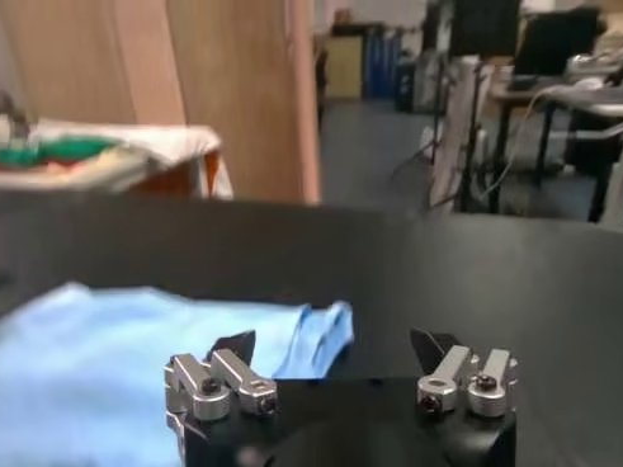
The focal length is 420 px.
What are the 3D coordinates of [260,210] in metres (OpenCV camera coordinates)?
(-0.075, -0.035, 0.621)

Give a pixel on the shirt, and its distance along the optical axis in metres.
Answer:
(95, 362), 0.322 metres

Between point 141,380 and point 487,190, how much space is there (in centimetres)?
215.4

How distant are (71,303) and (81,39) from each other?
6.973 feet

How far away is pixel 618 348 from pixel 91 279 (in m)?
0.507

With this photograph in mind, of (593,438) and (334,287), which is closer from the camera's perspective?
(593,438)

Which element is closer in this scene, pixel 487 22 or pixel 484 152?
pixel 487 22

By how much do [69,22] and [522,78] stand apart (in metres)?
2.341

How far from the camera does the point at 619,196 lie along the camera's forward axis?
4.704 feet

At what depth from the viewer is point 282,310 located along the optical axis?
0.391m

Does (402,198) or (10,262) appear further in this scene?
(402,198)

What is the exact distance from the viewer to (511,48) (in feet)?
5.921

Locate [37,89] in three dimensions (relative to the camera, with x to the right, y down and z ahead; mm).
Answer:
(-1374, -721, 2094)

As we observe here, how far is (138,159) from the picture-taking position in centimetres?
101.1

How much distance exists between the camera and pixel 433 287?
1.347 feet

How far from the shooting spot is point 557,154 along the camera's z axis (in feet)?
11.395

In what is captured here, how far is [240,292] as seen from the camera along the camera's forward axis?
42.2 cm

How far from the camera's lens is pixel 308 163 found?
1.738 m
